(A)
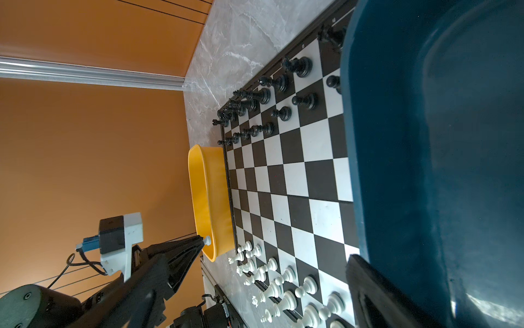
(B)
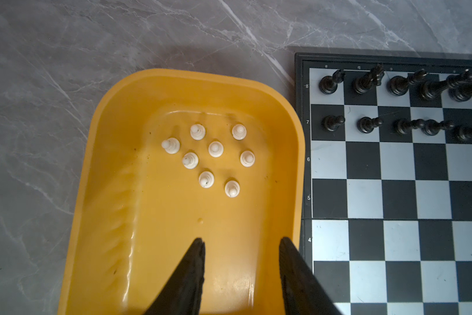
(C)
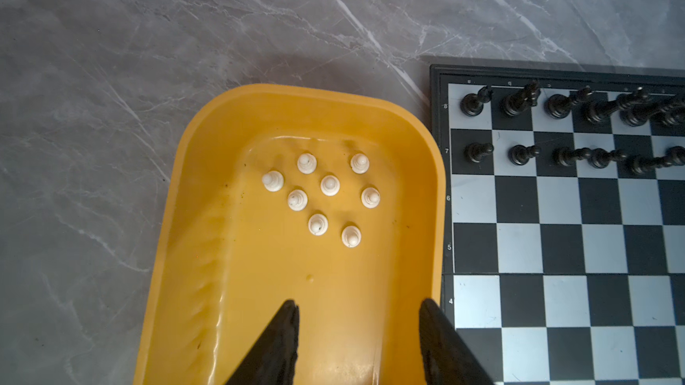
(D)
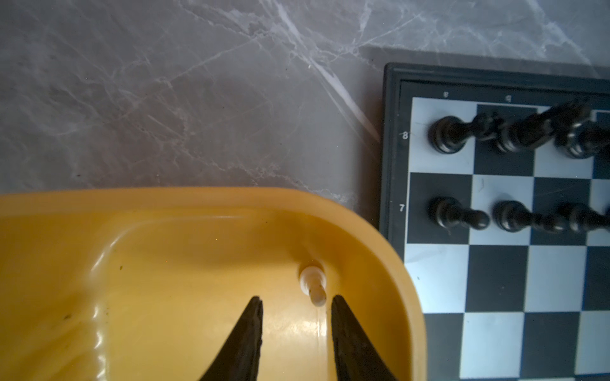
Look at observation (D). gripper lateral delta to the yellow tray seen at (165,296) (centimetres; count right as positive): -7.4
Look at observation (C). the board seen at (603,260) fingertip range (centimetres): 22.9
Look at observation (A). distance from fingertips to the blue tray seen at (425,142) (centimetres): 13.2
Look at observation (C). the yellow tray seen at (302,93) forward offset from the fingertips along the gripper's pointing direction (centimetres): 10.6
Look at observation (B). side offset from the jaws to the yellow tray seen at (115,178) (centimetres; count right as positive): -11.1
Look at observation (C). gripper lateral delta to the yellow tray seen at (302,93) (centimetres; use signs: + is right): -3.4
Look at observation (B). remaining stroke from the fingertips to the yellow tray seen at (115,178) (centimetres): 7.9
